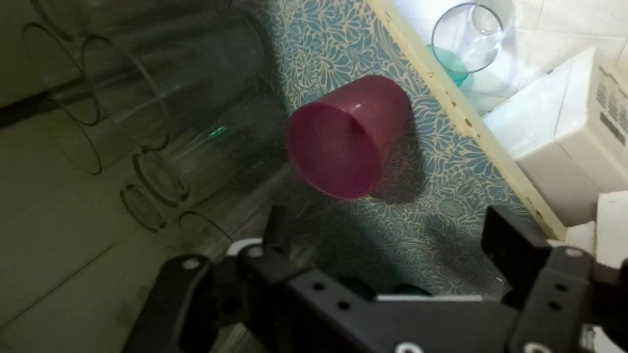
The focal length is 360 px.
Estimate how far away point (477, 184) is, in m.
0.30
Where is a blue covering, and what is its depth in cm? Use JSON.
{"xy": [324, 39], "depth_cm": 30.2}
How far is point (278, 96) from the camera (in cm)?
36.7
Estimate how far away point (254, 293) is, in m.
0.11
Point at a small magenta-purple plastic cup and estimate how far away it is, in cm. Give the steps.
Position in the image: (392, 106)
Opposite edges: (296, 169), (410, 112)
Apparent size = √((410 − 296)² + (169 − 112)²) = 127 px
Actual size ≈ 10.1 cm
Depth = focal length × actual size / apparent size = 360 × 10.1 / 127 = 28.6 cm
